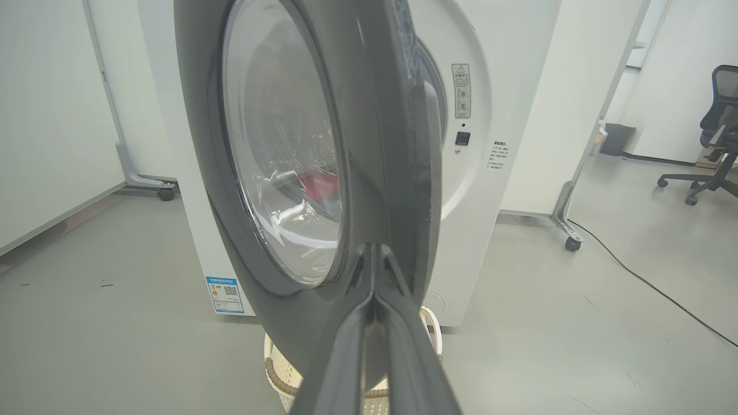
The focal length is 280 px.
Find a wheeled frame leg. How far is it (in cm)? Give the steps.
Location: (575, 240)
Endpoints: (560, 193), (570, 251)
Apparent size = √((570 - 560)² + (251 - 193)²) = 59 px
Real size ≈ 24.5 cm
Depth = focal length × real size / apparent size = 280 × 24.5 / 59 = 116.3 cm
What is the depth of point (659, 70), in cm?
249.9
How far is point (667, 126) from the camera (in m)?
2.560
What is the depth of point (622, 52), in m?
0.898
